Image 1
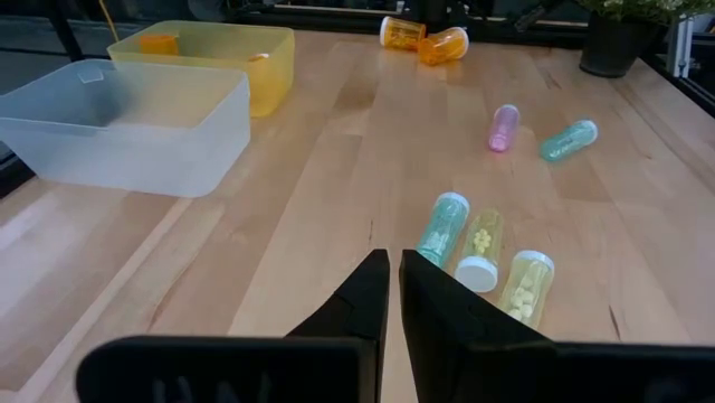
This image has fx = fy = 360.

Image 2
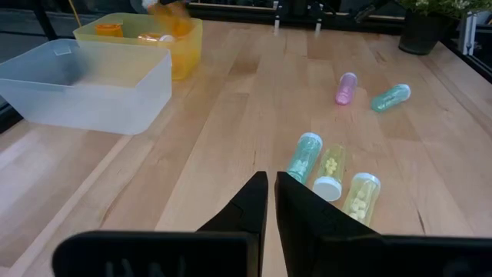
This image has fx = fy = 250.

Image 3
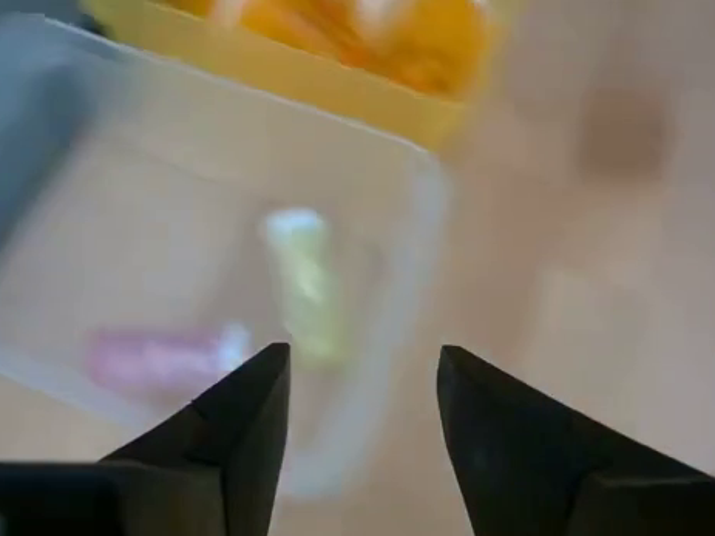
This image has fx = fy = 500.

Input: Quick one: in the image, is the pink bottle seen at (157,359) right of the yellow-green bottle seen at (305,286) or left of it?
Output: Left.
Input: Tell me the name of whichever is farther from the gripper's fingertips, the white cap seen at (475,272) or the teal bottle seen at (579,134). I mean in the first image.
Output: The teal bottle.
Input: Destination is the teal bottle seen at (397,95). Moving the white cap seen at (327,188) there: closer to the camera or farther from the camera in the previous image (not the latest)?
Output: Farther.
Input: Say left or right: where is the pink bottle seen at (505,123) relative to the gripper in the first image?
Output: Right.
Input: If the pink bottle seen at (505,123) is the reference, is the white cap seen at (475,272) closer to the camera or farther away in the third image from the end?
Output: Closer.
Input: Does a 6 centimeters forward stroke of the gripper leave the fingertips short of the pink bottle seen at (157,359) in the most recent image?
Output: Yes.
